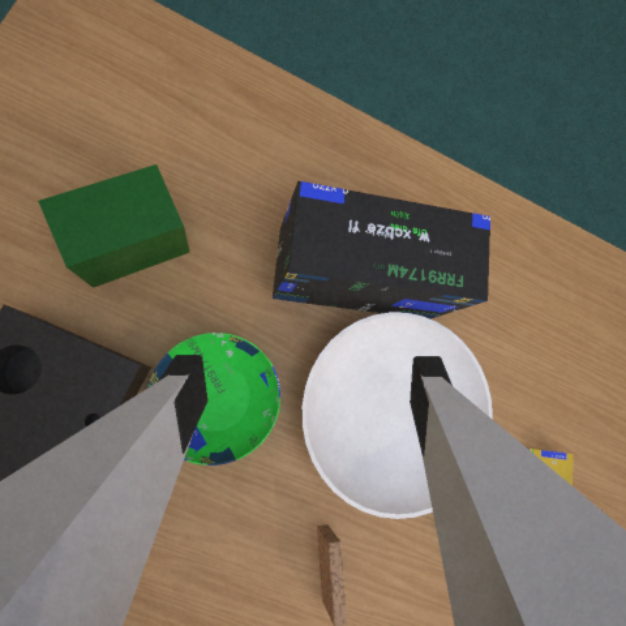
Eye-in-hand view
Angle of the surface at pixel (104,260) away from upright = 1°
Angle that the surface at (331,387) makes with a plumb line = 55°
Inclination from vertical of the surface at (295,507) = 90°
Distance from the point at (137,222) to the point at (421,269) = 19 cm
